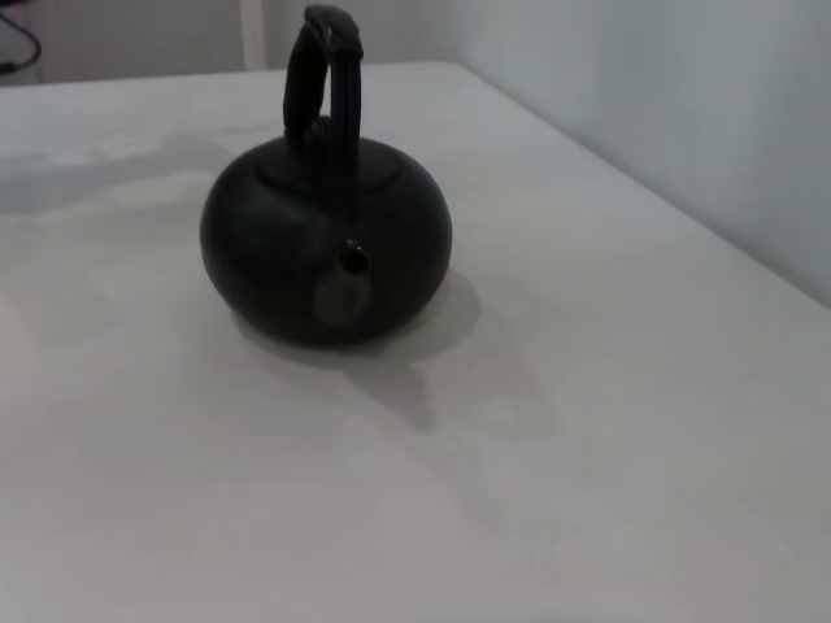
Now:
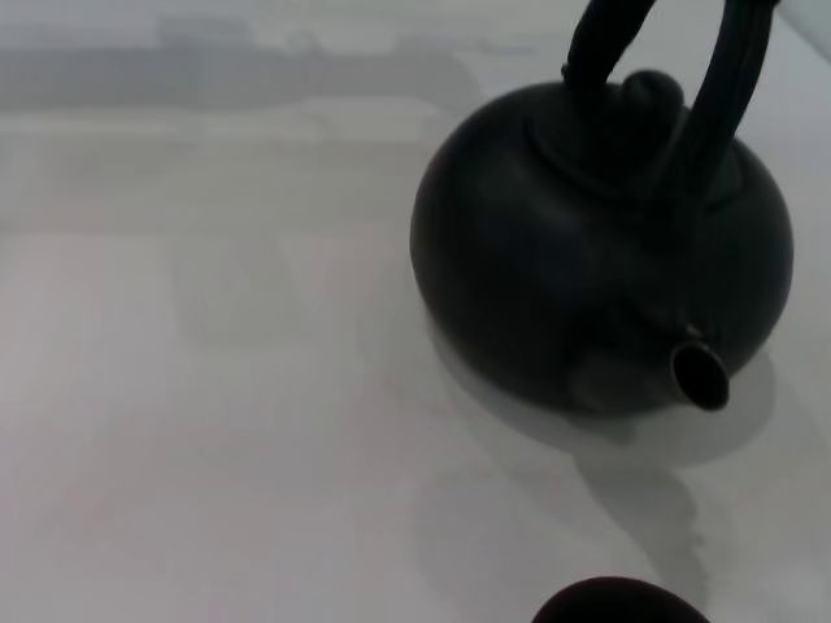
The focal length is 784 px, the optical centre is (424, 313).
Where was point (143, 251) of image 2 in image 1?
[14, 315]
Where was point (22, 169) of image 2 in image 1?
out of view
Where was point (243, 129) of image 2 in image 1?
[79, 228]
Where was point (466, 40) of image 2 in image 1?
[249, 141]
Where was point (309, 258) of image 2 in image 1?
[142, 297]
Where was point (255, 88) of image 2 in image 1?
[84, 201]
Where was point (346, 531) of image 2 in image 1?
[188, 440]
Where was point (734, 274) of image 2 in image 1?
[397, 221]
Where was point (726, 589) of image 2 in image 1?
[446, 418]
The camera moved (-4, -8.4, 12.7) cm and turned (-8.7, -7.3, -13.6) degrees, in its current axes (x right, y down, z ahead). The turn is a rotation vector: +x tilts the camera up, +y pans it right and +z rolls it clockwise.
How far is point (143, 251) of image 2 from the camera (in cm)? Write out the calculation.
Match in image 1: (14, 315)
Lens distortion: small
Corrected for the turn = (14, 315) rotated by (8.7, 7.3, 13.6) degrees = (151, 117)
Disparity in y = 117 − 251 = -134 px
Pixels from centre = 117 − 313 = -196 px
Depth = (focal length × move down − pixels from centre × move ahead) / disparity = (784 × (-8.4) − (-196) × 12.7) / (-134) = (-6585.6 − (-2489.2)) / (-134) = -4096.4 / (-134) = 30.6 cm
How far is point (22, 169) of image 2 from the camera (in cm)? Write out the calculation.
Match in image 1: out of view, so can't triangulate
Estimated depth ≈ 33.3 cm
